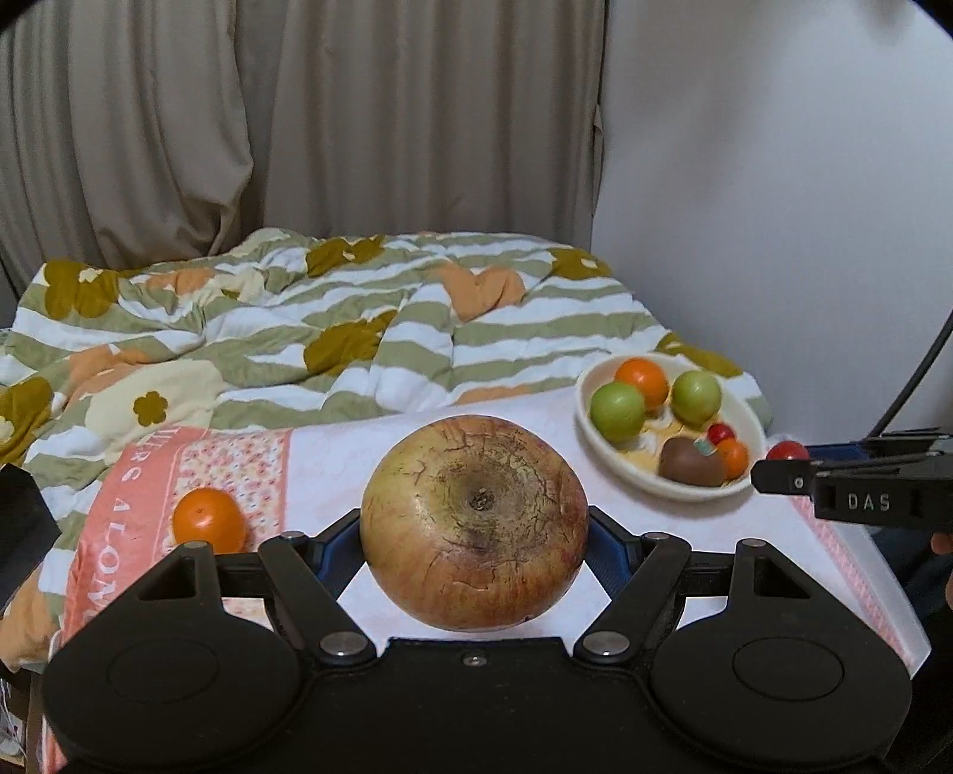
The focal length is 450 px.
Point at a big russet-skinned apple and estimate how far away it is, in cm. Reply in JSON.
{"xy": [474, 523], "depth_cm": 11.6}
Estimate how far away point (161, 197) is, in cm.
95.4
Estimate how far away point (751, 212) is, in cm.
76.7
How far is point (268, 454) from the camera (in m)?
0.363
